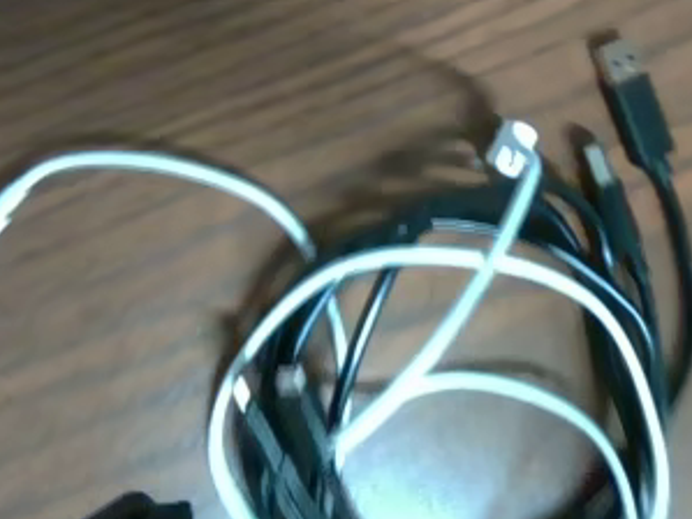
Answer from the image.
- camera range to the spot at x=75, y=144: 20.2 centimeters
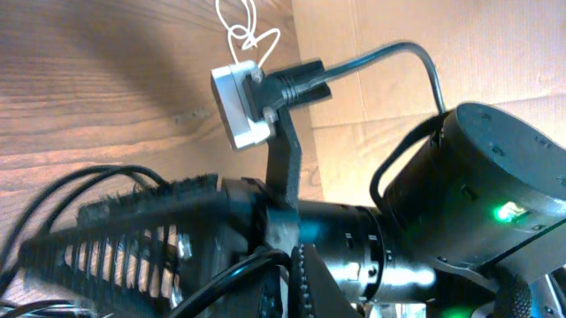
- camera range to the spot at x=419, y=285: 15.8 centimeters
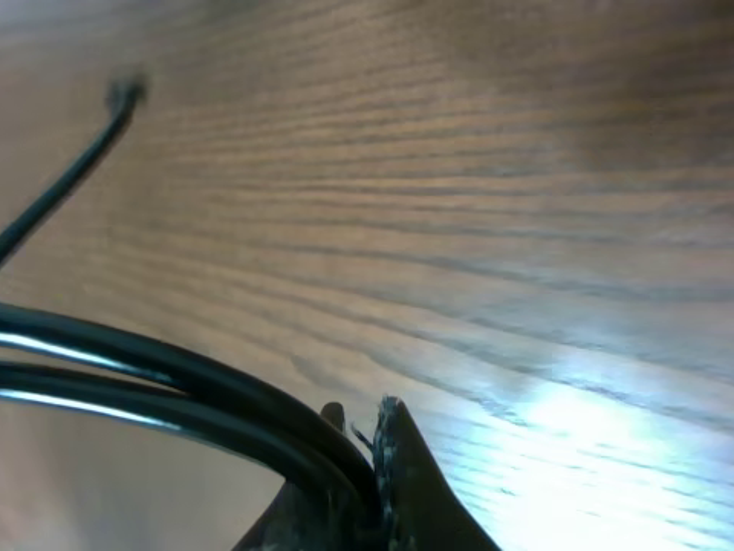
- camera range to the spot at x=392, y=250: 19.5 centimeters
